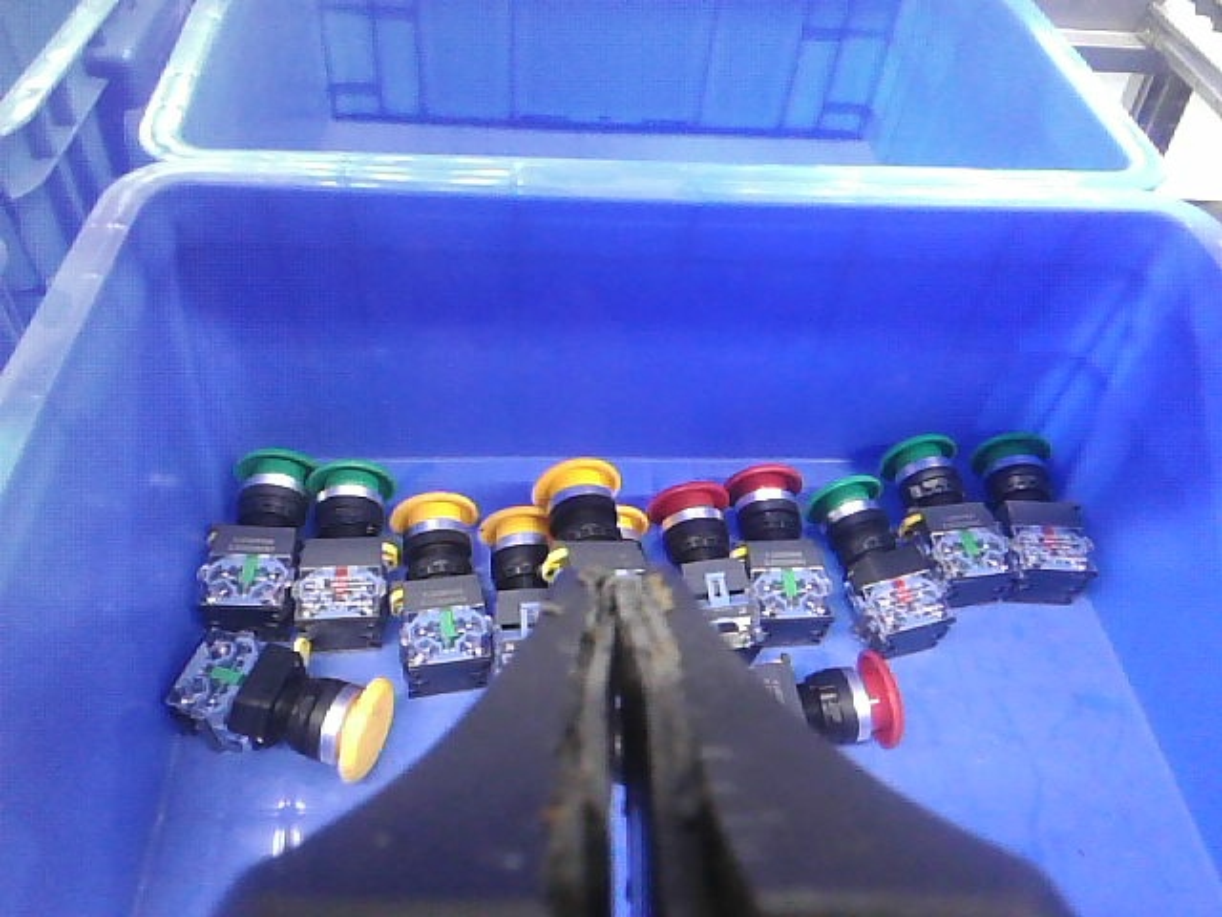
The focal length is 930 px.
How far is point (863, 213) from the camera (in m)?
0.372
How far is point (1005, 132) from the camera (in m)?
0.514
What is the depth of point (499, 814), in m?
0.061
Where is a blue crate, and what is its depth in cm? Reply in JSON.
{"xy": [804, 90], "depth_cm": 68.1}
